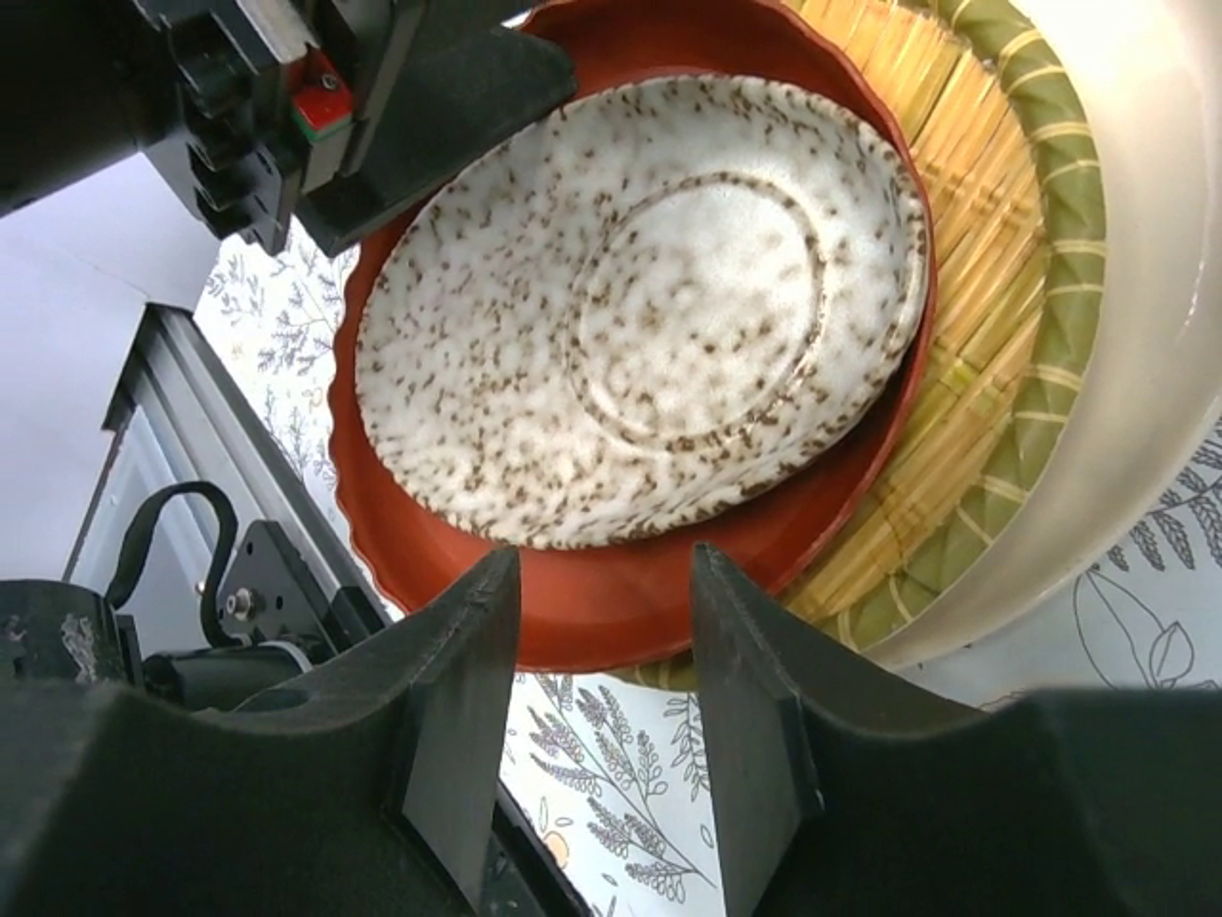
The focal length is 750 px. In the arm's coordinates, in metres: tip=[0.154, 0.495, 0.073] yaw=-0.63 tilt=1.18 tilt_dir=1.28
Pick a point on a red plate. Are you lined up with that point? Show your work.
Red plate: pixel (600, 606)
Going straight down, the gripper lands at: (670, 568)
Offset right in the picture ~ -0.019 m
Offset up in the picture ~ -0.009 m
Picture right, in the arm's axes = (cos(yaw), sin(yaw)) = (cos(-0.63), sin(-0.63)) = (0.808, -0.589)
Picture up, in the arm's axes = (-sin(yaw), cos(yaw)) = (0.589, 0.808)
Move = offset right * picture right + offset up * picture up = -0.019 * (0.808, -0.589) + (-0.009) * (0.589, 0.808) = (-0.021, 0.004) m
New position = tip + move = (0.154, 0.495) + (-0.021, 0.004) = (0.133, 0.499) m
Length of the move = sqrt((-0.021)**2 + 0.004**2) = 0.021 m
Lined up (within 0.02 m)? 0.021 >= 0.02, so no
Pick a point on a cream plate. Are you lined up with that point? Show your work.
Cream plate: pixel (663, 295)
Going straight down, the gripper lands at: (670, 568)
Offset right in the picture ~ -0.001 m
Offset up in the picture ~ 0.065 m
Picture right, in the arm's axes = (cos(yaw), sin(yaw)) = (cos(-0.63), sin(-0.63)) = (0.808, -0.589)
Picture up, in the arm's axes = (-sin(yaw), cos(yaw)) = (0.589, 0.808)
Move = offset right * picture right + offset up * picture up = -0.001 * (0.808, -0.589) + 0.065 * (0.589, 0.808) = (0.037, 0.053) m
New position = tip + move = (0.154, 0.495) + (0.037, 0.053) = (0.191, 0.548) m
Length of the move = sqrt(0.037**2 + 0.053**2) = 0.065 m
Lined up (within 0.02 m)? 0.065 >= 0.02, so no
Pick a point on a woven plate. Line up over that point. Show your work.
Woven plate: pixel (978, 90)
Going straight down, the gripper lands at: (670, 568)
Offset right in the picture ~ 0.070 m
Offset up in the picture ~ 0.088 m
Picture right, in the arm's axes = (cos(yaw), sin(yaw)) = (cos(-0.63), sin(-0.63)) = (0.808, -0.589)
Picture up, in the arm's axes = (-sin(yaw), cos(yaw)) = (0.589, 0.808)
Move = offset right * picture right + offset up * picture up = 0.070 * (0.808, -0.589) + 0.088 * (0.589, 0.808) = (0.108, 0.030) m
New position = tip + move = (0.154, 0.495) + (0.108, 0.030) = (0.262, 0.525) m
Length of the move = sqrt(0.108**2 + 0.030**2) = 0.112 m
Lined up to begin with (within 0.02 m)? 0.112 >= 0.02, so no
